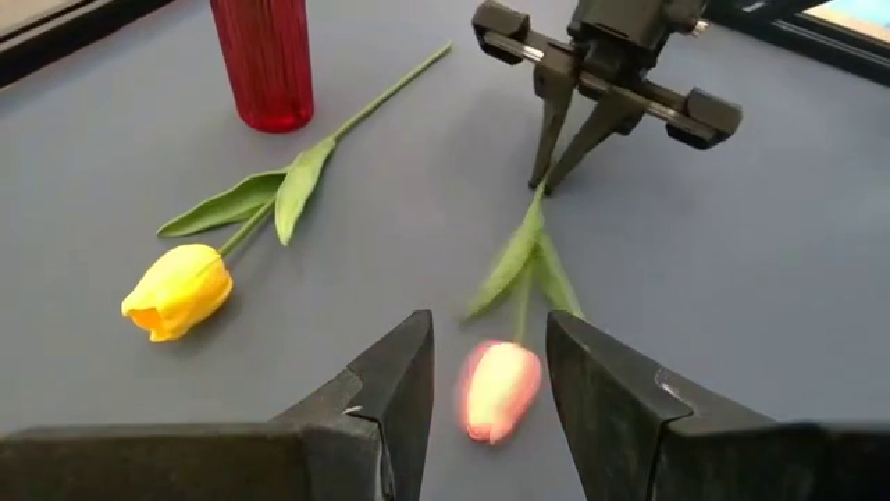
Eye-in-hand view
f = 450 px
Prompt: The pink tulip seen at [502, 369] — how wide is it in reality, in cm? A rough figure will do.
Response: around 4cm

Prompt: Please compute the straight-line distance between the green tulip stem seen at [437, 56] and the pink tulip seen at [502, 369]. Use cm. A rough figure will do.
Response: around 29cm

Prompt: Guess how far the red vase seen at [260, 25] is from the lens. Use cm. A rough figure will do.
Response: around 25cm

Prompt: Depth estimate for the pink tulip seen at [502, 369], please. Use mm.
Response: around 217mm

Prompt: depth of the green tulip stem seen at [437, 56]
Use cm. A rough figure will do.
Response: around 39cm

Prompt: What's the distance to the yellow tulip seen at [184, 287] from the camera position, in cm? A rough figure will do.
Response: around 20cm

